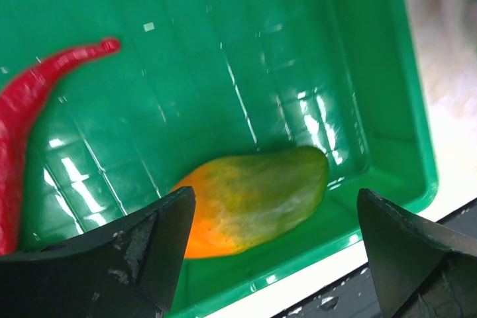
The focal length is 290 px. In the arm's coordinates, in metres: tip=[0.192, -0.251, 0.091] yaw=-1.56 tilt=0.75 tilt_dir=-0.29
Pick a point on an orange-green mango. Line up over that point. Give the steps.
Orange-green mango: at (253, 199)
Spot straight below the gripper: (257, 179)
Offset right in the picture ≈ -0.004 m
Offset up in the picture ≈ -0.012 m
Picture right, in the arm's axes = (cos(yaw), sin(yaw)) = (cos(-1.56), sin(-1.56)) = (0.011, -1.000)
Picture up, in the arm's axes = (-sin(yaw), cos(yaw)) = (1.000, 0.011)
Move = offset right × picture right + offset up × picture up = -0.004 × (0.011, -1.000) + (-0.012) × (1.000, 0.011) = (-0.012, 0.004) m
New position = tip + move = (0.192, -0.251) + (-0.012, 0.004) = (0.180, -0.247) m
Length of the move = √((-0.012)² + 0.004²) = 0.013 m
Lined up to begin with (within 0.02 m)? 0.013 < 0.02, so yes
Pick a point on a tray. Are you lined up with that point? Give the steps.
Tray: at (385, 99)
Spot straight below the gripper: (257, 179)
Offset right in the picture ≈ 0.092 m
Offset up in the picture ≈ 0.052 m
Picture right, in the arm's axes = (cos(yaw), sin(yaw)) = (cos(-1.56), sin(-1.56)) = (0.011, -1.000)
Picture up, in the arm's axes = (-sin(yaw), cos(yaw)) = (1.000, 0.011)
Move = offset right × picture right + offset up × picture up = 0.092 × (0.011, -1.000) + 0.052 × (1.000, 0.011) = (0.053, -0.091) m
New position = tip + move = (0.192, -0.251) + (0.053, -0.091) = (0.245, -0.342) m
Length of the move = √(0.053² + (-0.091)²) = 0.105 m
Lined up (within 0.02 m)? 0.105 ≥ 0.02, so no
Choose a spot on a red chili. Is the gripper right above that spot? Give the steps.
Red chili: at (18, 126)
Spot straight below the gripper: (257, 179)
Offset right in the picture ≈ -0.137 m
Offset up in the picture ≈ 0.034 m
Picture right, in the arm's axes = (cos(yaw), sin(yaw)) = (cos(-1.56), sin(-1.56)) = (0.011, -1.000)
Picture up, in the arm's axes = (-sin(yaw), cos(yaw)) = (1.000, 0.011)
Move = offset right × picture right + offset up × picture up = -0.137 × (0.011, -1.000) + 0.034 × (1.000, 0.011) = (0.032, 0.137) m
New position = tip + move = (0.192, -0.251) + (0.032, 0.137) = (0.224, -0.114) m
Length of the move = √(0.032² + 0.137²) = 0.141 m
Lined up (within 0.02 m)? 0.141 ≥ 0.02, so no
